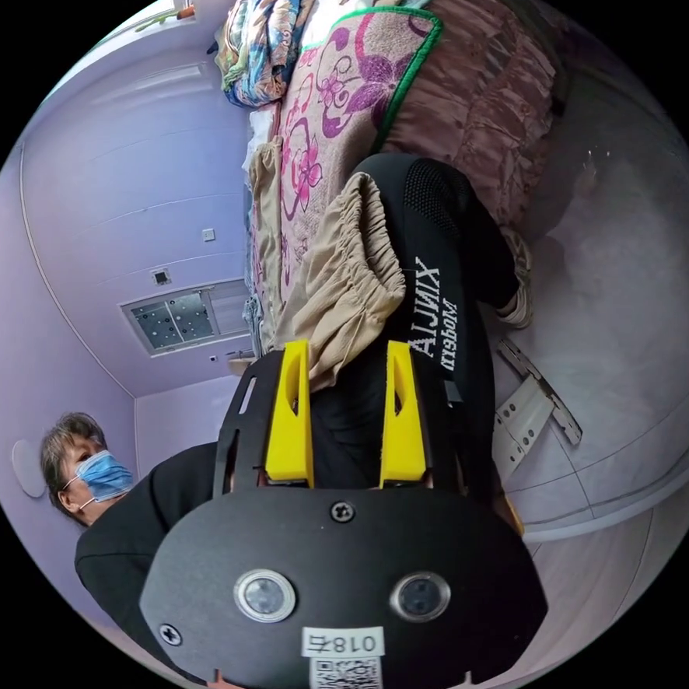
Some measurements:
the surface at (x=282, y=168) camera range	0.48 m.
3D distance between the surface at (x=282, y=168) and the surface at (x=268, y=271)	0.42 m.
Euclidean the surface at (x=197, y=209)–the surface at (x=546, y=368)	2.27 m.
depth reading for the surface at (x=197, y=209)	1.33 m.
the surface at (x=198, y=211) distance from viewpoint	1.35 m.
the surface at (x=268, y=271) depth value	0.82 m.
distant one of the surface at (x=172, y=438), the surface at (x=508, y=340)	The surface at (x=172, y=438).
